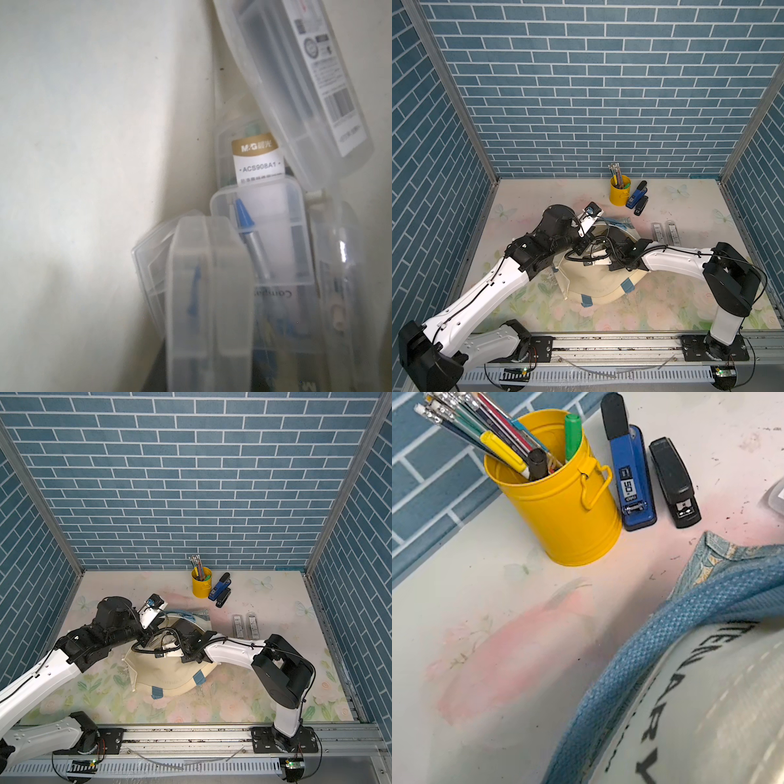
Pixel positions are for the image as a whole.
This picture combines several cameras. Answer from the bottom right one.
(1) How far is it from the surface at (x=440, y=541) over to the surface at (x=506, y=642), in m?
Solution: 0.190 meters.
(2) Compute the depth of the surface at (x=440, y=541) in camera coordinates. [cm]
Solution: 59.9 centimeters.
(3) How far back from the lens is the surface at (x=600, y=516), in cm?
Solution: 45.2 centimeters.
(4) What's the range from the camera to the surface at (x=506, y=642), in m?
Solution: 0.473 meters.
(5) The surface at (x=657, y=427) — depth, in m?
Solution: 0.554 meters.
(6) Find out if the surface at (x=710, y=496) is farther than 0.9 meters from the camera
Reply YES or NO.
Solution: NO.
